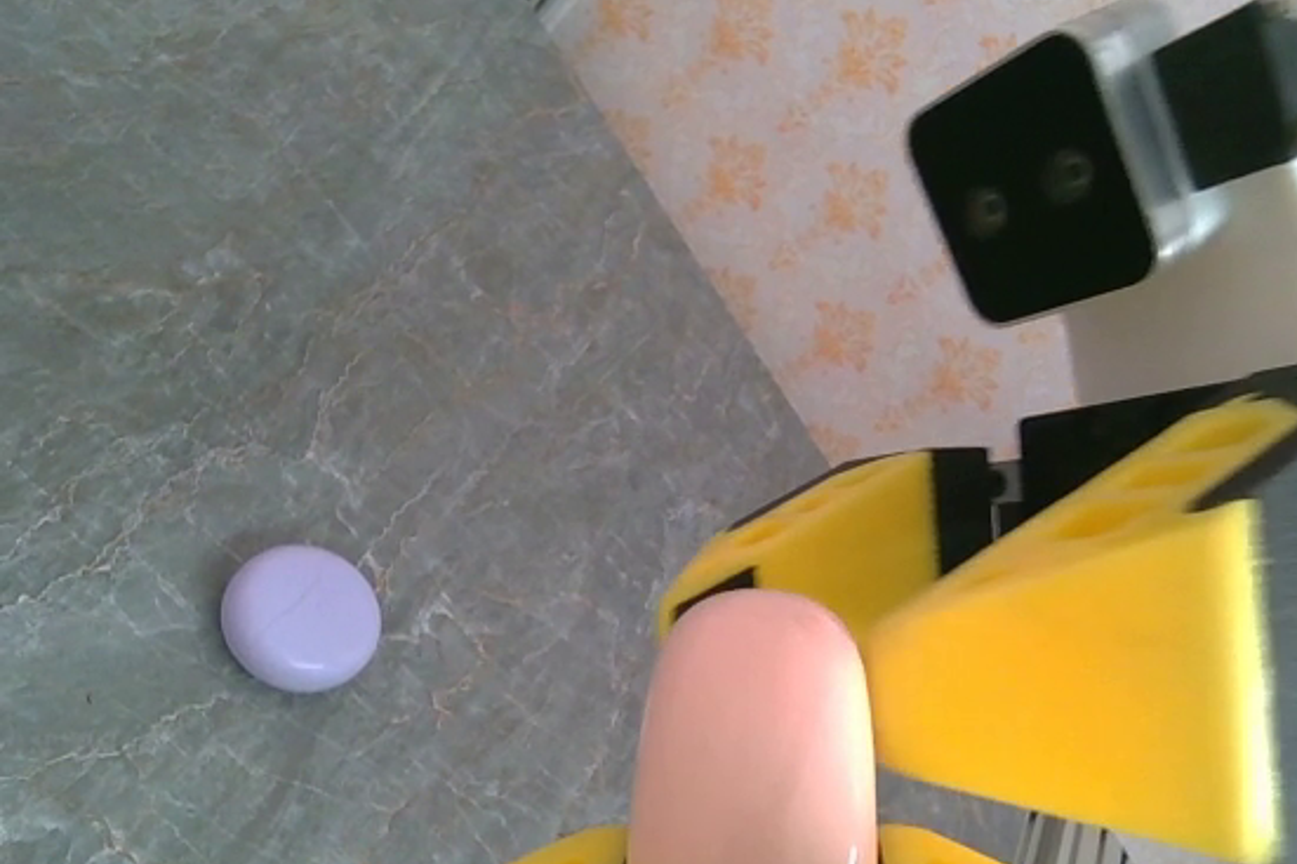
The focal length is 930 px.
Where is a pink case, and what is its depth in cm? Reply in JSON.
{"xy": [749, 820], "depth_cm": 6.7}
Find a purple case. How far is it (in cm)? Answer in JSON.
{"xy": [300, 617], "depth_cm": 29.1}
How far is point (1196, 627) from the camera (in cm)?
8.5
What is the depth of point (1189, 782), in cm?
8.6
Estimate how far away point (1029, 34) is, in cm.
55.9
